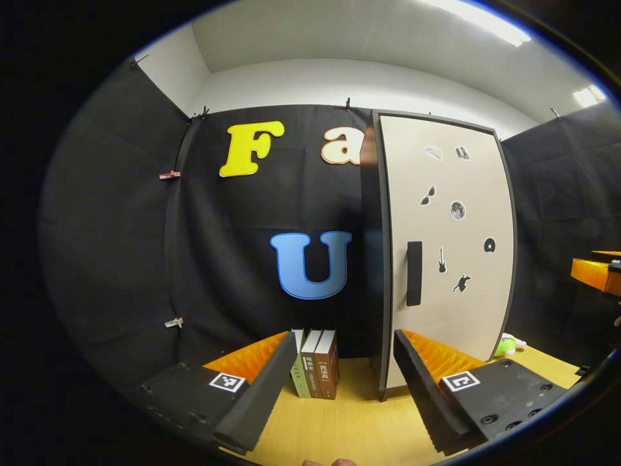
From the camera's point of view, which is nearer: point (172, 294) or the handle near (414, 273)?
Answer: The handle near (414, 273) is closer.
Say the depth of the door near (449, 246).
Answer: It's 362 mm away.
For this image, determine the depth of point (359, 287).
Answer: Estimated at 809 mm.
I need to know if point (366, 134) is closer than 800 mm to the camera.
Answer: Yes.
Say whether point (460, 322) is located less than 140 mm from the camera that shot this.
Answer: No.
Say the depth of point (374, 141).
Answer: The camera is 424 mm from point (374, 141).
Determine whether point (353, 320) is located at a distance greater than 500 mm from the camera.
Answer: Yes.
